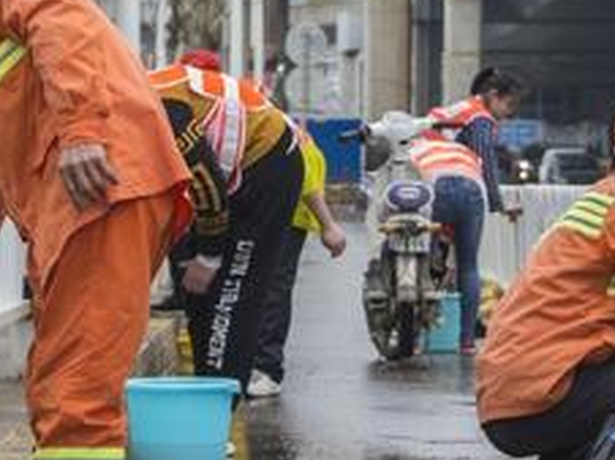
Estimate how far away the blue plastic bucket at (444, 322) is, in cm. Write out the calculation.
Edge pixels: (445, 291), (444, 353)
Real size ≈ 37.0 cm
Apparent size = √((445 - 444)² + (353 - 291)²) = 62 px
Focal length ≈ 2840 px
Distance = focal length · real size / apparent size = 2840 · 37.0 / 62 = 1694.8 cm
